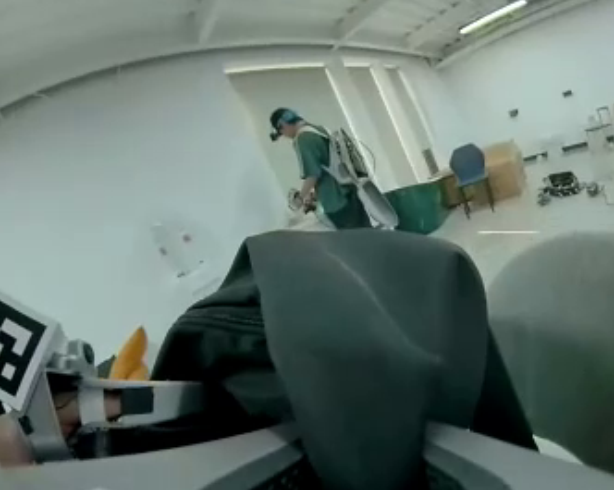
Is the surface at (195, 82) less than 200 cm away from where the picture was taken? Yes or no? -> no
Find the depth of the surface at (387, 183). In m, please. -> 3.697 m
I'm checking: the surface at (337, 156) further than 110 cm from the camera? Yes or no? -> yes
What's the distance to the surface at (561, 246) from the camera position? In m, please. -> 0.204 m
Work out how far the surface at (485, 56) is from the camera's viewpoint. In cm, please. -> 390.0 cm
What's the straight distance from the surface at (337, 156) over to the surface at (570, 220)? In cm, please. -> 190.0 cm
